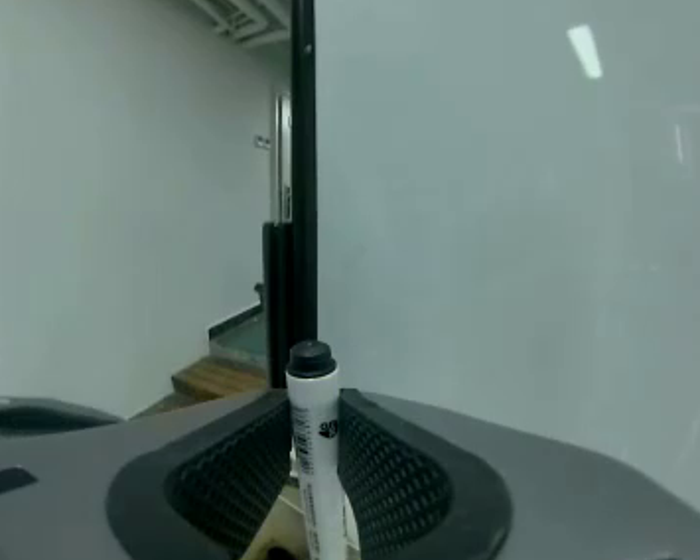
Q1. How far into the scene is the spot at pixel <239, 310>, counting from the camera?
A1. 2.20 m

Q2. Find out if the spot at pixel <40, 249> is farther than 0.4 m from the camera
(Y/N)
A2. Y

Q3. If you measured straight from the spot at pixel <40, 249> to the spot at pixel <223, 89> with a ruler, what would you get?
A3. 1.61 m

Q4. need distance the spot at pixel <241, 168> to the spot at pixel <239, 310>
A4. 1.10 m

